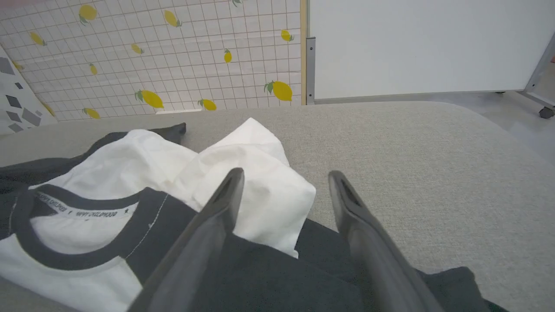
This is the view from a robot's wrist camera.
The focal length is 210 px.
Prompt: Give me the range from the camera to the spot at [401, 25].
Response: Approx. 908 mm

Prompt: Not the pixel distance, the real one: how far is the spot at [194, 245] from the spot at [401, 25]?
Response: Approx. 1174 mm

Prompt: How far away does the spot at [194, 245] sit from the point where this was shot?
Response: Approx. 68 mm

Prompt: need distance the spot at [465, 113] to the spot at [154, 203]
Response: Approx. 490 mm

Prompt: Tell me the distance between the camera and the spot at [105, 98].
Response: Approx. 957 mm

